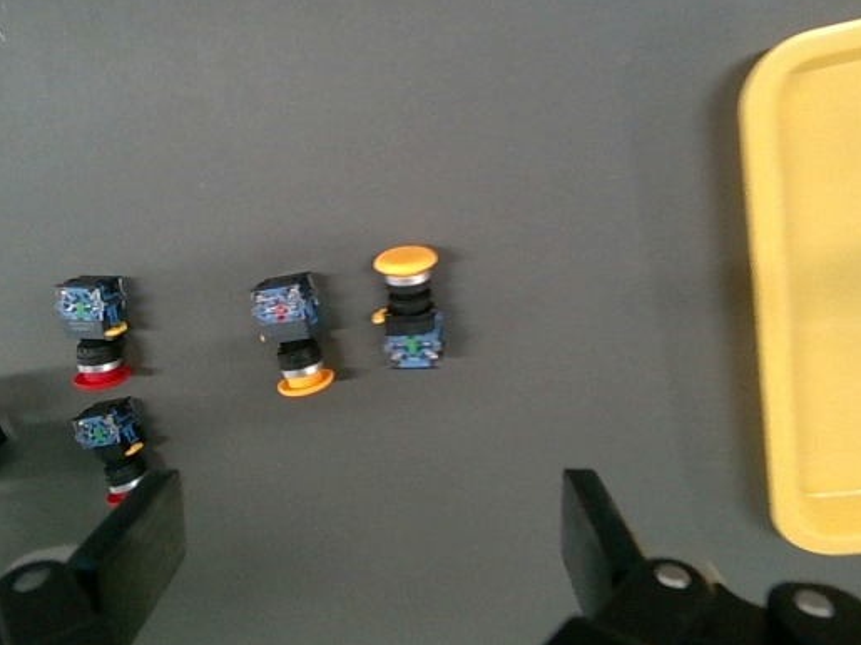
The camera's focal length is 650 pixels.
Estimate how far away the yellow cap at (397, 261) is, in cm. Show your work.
Real size ~ 4.0 cm
Endpoints: (375, 261), (437, 261)
Apparent size = 437 - 375 = 62 px
Depth = focal length * real size / apparent size = 650 * 4.0 / 62 = 41.9 cm
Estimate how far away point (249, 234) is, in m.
0.45
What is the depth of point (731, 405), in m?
0.43
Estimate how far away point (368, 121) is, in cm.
40.9
